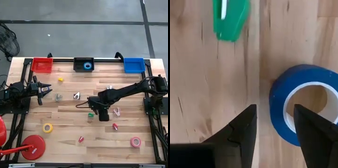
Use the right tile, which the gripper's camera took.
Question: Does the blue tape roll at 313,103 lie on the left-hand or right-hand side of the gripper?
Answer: Right.

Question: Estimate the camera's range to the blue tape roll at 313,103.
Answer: 13.6 centimeters.

